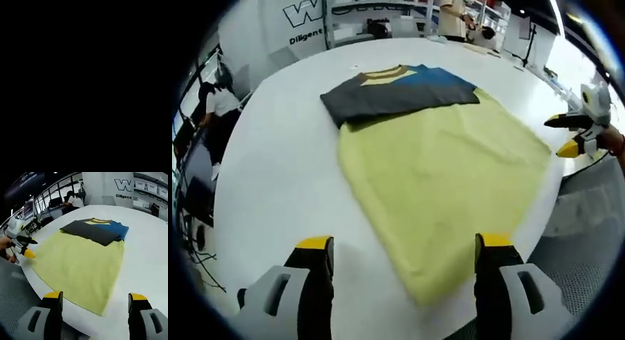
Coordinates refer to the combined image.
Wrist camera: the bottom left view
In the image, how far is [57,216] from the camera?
1976 millimetres

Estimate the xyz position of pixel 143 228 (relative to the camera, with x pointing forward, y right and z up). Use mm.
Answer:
(295, 326, 161)

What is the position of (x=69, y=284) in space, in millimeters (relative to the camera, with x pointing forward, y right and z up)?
(172, -39, -69)

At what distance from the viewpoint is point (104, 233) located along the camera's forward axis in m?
0.286

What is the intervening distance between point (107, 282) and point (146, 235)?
0.314 meters

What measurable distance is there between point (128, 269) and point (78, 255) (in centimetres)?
15.3

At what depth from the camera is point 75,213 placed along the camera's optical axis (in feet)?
2.164

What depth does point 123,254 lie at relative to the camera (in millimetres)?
200

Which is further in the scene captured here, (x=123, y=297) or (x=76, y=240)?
(x=76, y=240)

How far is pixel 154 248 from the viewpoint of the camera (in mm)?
188

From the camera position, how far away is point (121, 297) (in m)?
0.124

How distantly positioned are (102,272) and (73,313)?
0.397 ft

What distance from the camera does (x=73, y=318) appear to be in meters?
0.112

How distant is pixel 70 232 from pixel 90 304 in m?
0.312

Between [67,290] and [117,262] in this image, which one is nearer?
[67,290]

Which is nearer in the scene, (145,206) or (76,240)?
(76,240)

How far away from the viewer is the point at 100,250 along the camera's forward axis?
0.229 m
